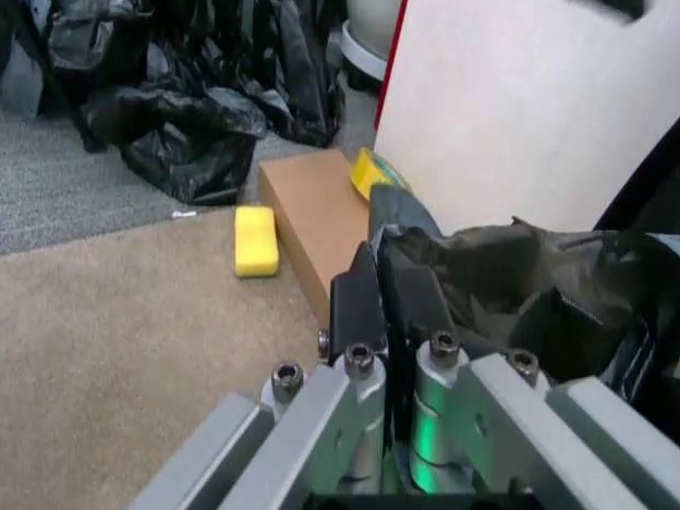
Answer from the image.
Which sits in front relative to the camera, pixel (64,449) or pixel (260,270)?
pixel (64,449)
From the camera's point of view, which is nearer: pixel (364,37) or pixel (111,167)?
pixel (111,167)
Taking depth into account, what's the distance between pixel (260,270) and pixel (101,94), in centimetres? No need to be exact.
39cm
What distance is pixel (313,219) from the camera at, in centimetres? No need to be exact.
58cm
